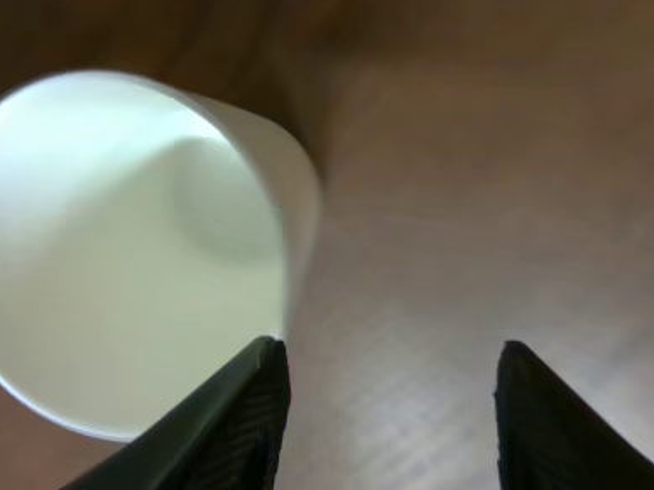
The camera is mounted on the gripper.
gap fingertips the whitish cup near (129, 212): 117 millimeters
